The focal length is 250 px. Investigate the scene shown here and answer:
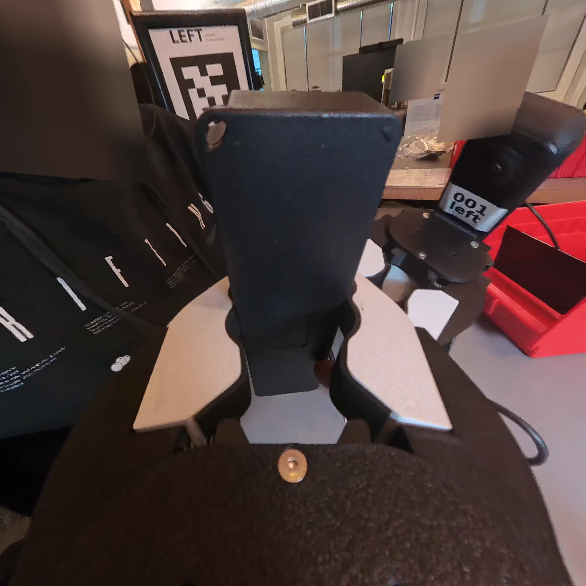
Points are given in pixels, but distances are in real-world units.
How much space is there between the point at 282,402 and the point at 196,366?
0.225 metres

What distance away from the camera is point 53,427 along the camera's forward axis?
0.223m

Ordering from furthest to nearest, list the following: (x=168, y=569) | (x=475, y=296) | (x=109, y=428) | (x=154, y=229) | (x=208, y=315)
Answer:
(x=154, y=229) > (x=475, y=296) > (x=208, y=315) > (x=109, y=428) > (x=168, y=569)

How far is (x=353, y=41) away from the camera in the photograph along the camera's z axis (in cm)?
489.1

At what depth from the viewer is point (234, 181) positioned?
0.060 meters

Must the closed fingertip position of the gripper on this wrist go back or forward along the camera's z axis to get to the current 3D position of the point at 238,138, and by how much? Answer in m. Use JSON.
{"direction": "back", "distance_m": 0.091}

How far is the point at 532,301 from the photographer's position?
0.359 metres

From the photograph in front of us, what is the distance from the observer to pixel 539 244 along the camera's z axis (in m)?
0.345

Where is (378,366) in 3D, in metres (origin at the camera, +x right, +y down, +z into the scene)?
(0.026, 0.022, 0.075)

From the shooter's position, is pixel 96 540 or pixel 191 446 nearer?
pixel 96 540

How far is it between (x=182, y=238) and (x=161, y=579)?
0.313m

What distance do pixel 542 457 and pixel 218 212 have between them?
1.049 ft

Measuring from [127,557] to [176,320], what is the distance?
6.5 cm

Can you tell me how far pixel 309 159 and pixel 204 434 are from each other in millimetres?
75

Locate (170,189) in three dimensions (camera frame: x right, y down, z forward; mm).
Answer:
(-157, -133, 315)

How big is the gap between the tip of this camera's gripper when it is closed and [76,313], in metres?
0.207

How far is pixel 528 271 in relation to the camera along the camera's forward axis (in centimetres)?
36.7

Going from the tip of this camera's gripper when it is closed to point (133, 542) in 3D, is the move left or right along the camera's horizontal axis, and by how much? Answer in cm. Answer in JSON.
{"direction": "left", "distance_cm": 2.6}

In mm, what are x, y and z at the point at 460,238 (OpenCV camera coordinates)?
(125, -40, 183)

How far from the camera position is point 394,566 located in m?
0.038

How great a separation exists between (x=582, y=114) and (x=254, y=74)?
744mm

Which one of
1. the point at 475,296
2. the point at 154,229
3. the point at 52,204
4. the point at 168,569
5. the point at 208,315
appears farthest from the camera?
the point at 154,229

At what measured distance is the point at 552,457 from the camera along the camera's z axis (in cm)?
21.3

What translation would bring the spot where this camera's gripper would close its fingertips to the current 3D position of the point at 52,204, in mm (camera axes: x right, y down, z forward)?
(-212, -69, 73)

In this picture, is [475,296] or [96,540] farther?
[475,296]

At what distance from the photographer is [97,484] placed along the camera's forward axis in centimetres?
5.0

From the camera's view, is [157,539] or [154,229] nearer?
[157,539]
